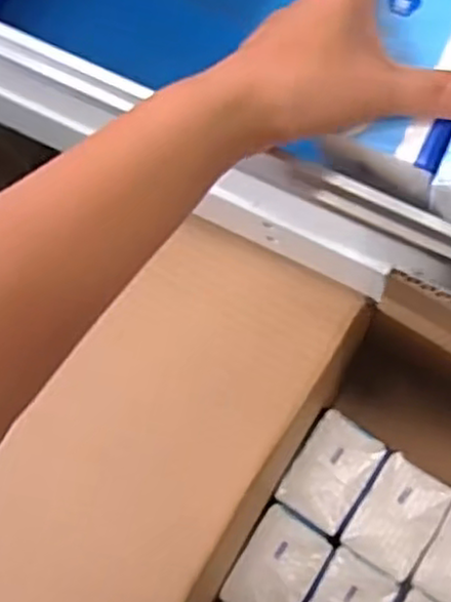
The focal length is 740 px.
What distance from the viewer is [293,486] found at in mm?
620

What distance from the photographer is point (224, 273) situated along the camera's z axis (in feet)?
1.59

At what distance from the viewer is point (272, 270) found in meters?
0.49

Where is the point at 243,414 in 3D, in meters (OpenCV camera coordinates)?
(0.014, 0.075, 0.490)

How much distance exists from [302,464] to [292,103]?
394mm

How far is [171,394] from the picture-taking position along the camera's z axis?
48.1 cm

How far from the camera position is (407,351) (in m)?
0.75

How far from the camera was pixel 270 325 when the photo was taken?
1.610ft

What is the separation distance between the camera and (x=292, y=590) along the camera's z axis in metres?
0.60

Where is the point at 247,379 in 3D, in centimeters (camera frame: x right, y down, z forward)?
(1.6, 5.2, 49.1)

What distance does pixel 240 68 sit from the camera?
0.30 m

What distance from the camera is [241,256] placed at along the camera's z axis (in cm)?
48.6

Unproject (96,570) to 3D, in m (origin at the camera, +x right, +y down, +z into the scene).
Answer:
(-0.076, 0.164, 0.462)

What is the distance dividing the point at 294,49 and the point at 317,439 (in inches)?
15.52
